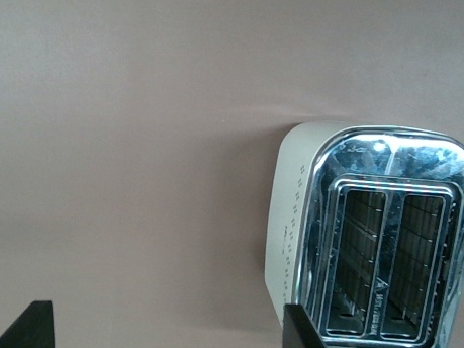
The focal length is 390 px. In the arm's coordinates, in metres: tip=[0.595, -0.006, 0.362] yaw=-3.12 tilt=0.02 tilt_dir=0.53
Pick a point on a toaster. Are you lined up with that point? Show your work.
Toaster: at (371, 207)
Spot straight below the gripper: (192, 180)
Offset right in the picture ≈ 0.166 m
Offset up in the picture ≈ -0.002 m
Picture right, in the arm's axes = (cos(yaw), sin(yaw)) = (cos(-3.12), sin(-3.12)) = (-1.000, -0.022)
Picture up, in the arm's axes = (-sin(yaw), cos(yaw)) = (0.022, -1.000)
Move = offset right × picture right + offset up × picture up = 0.166 × (-1.000, -0.022) + (-0.002) × (0.022, -1.000) = (-0.166, -0.002) m
New position = tip + move = (0.595, -0.006) + (-0.166, -0.002) = (0.429, -0.008) m
Length of the move = √((-0.166)² + (-0.002)²) = 0.166 m
Lined up (within 0.02 m)? 0.166 ≥ 0.02, so no
